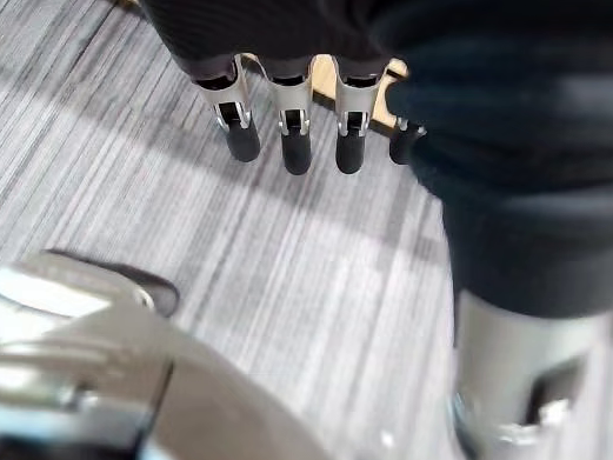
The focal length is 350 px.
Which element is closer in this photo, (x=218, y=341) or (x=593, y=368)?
(x=218, y=341)

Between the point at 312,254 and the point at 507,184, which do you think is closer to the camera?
the point at 507,184

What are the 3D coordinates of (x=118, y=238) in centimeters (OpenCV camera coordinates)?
(-24.2, 1.2, 48.2)

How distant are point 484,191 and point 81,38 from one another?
0.65 m

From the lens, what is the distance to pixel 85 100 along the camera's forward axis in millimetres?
522

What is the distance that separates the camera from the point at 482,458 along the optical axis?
0.09m

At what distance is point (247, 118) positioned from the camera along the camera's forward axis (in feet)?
0.54

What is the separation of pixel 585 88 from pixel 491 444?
0.08m

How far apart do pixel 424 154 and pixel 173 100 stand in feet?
1.80

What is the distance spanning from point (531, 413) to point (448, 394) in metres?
0.53

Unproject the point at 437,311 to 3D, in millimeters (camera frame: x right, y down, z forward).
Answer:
(211, 131, 554)

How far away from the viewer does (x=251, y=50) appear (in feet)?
0.33

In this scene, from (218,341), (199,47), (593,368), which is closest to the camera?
(199,47)

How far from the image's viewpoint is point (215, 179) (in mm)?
531

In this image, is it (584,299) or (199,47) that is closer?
(584,299)

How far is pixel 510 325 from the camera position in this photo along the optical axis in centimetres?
6.7

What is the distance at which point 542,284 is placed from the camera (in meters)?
0.06

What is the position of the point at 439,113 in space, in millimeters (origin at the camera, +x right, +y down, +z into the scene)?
(23, -20, 62)

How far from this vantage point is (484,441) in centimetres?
8.1

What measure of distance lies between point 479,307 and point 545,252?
0.02 meters

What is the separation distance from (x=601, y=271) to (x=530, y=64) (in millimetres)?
38

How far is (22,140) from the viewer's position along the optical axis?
49.1 centimetres

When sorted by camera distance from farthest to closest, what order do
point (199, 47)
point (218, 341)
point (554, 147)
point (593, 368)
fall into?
point (593, 368), point (218, 341), point (199, 47), point (554, 147)
